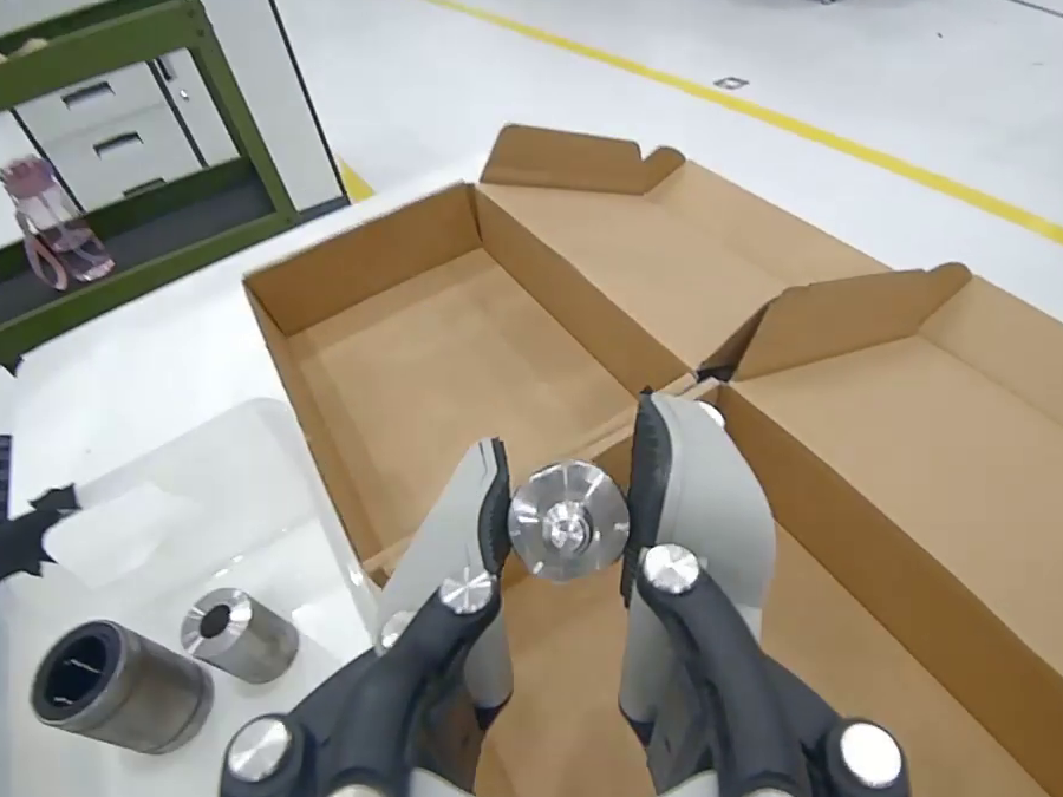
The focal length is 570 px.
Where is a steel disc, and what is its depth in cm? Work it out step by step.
Location: (567, 529)
Opposite edges: (511, 536), (625, 505)
Span in the image = √((625 - 511)² + (536 - 505)²) = 118 px
Real span ≈ 2.3 cm
Distance = focal length · real span / span in the image = 570 · 2.3 / 118 = 11.1 cm
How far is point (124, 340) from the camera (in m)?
0.55
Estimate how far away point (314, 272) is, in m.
0.49
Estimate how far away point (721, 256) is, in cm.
51.0
